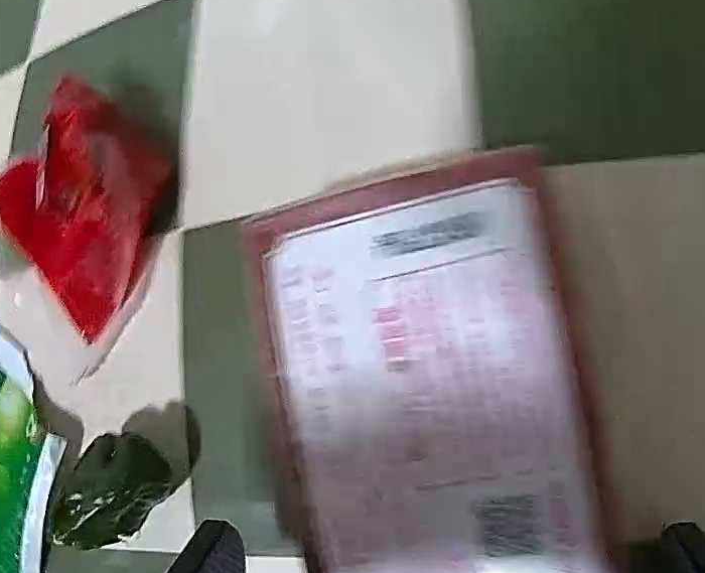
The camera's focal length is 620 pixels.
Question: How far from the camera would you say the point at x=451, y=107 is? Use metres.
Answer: roughly 0.147 m

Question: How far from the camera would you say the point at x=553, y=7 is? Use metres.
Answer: roughly 0.144 m

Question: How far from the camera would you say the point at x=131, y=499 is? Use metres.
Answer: roughly 0.153 m

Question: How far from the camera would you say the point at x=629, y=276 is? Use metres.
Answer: roughly 0.129 m

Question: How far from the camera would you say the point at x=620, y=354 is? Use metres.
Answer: roughly 0.126 m

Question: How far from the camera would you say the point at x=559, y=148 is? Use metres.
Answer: roughly 0.138 m

